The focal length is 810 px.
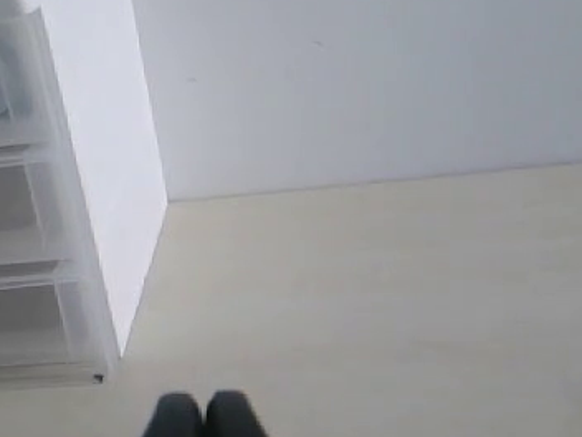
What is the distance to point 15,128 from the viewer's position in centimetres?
42.6

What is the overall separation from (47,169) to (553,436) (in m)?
0.292

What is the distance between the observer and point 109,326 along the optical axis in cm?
48.5

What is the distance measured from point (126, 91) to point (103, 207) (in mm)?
123

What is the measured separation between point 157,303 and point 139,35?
0.718 ft

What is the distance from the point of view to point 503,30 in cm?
63.8

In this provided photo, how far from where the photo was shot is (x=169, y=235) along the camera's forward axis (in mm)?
643

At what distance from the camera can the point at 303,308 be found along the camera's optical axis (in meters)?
0.531

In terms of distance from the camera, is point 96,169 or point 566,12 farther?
point 566,12

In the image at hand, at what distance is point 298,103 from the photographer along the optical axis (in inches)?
25.99

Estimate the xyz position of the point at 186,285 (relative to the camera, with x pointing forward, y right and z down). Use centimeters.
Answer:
(57.1, -7.4, 4.7)

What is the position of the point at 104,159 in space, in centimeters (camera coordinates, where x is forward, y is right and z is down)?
(50.2, -11.6, -3.7)

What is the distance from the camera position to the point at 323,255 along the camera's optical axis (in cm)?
59.2

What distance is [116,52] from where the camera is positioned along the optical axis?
55.8 centimetres

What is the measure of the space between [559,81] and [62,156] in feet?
1.327

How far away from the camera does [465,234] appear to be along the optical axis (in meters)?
0.601

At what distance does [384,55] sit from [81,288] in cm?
31.1

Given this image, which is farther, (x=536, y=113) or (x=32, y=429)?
(x=536, y=113)

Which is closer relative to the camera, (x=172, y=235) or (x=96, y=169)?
(x=96, y=169)

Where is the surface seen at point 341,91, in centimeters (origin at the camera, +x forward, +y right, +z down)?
(65.7, 3.9, -10.0)

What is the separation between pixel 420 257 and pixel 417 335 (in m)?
0.094
